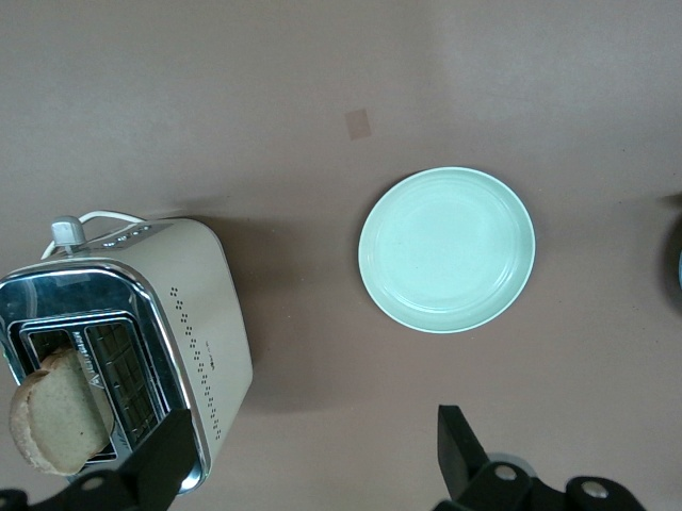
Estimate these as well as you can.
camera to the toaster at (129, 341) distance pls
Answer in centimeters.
37.3 centimeters from the camera.
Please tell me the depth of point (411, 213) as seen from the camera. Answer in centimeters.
It's roughly 47.4 centimeters from the lens.
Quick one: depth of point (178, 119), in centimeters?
About 46.2 centimeters.
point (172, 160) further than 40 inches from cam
no
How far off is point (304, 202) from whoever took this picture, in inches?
It's roughly 19.1 inches from the lens.
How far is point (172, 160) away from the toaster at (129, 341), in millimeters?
Estimated: 216 millimeters.
